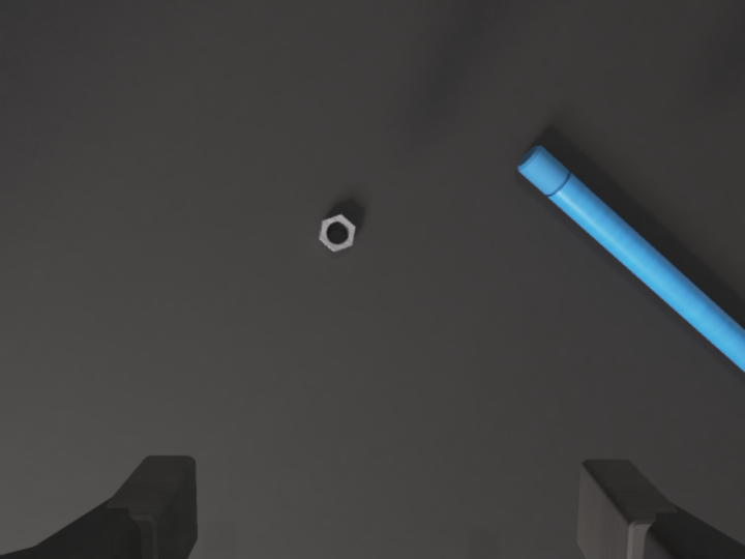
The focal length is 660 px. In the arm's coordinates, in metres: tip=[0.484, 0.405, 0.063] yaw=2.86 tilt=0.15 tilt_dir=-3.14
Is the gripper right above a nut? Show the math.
Nut: pixel (349, 235)
Spot straight below the gripper: (338, 383)
Offset right in the picture ≈ 0.002 m
Offset up in the picture ≈ 0.045 m
Picture right, in the arm's axes = (cos(yaw), sin(yaw)) = (cos(2.86), sin(2.86)) = (-0.961, 0.278)
Picture up, in the arm's axes = (-sin(yaw), cos(yaw)) = (-0.278, -0.961)
Move = offset right · picture right + offset up · picture up = 0.002 · (-0.961, 0.278) + 0.045 · (-0.278, -0.961) = (-0.014, -0.043) m
Goal = tip + move = (0.484, 0.405) + (-0.014, -0.043) = (0.470, 0.362) m
Distance to move = √((-0.014)² + (-0.043)²) = 0.045 m
Lined up (within 0.02 m)? 0.045 ≥ 0.02, so no
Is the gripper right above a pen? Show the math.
Pen: pixel (633, 252)
Spot straight below the gripper: (338, 383)
Offset right in the picture ≈ 0.090 m
Offset up in the picture ≈ 0.041 m
Picture right, in the arm's axes = (cos(yaw), sin(yaw)) = (cos(2.86), sin(2.86)) = (-0.961, 0.278)
Picture up, in the arm's axes = (-sin(yaw), cos(yaw)) = (-0.278, -0.961)
Move = offset right · picture right + offset up · picture up = 0.090 · (-0.961, 0.278) + 0.041 · (-0.278, -0.961) = (-0.098, -0.014) m
Goal = tip + move = (0.484, 0.405) + (-0.098, -0.014) = (0.386, 0.391) m
Distance to move = √((-0.098)² + (-0.014)²) = 0.099 m
Lined up (within 0.02 m)? 0.099 ≥ 0.02, so no
